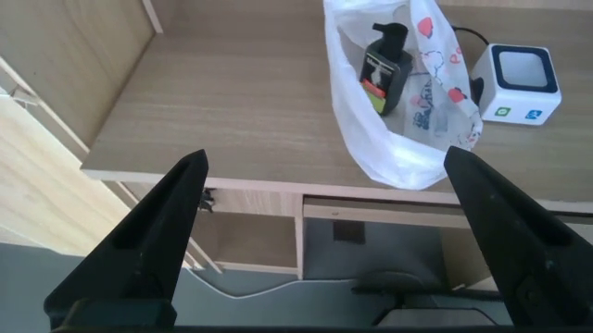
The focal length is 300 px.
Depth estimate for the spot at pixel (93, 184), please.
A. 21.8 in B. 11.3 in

A

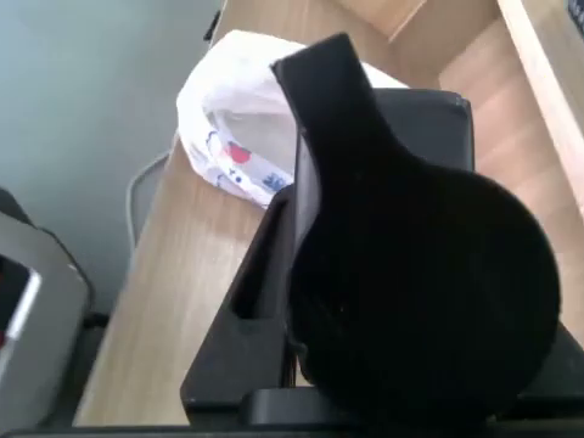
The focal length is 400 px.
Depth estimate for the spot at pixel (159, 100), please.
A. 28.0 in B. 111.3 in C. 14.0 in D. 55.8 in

D

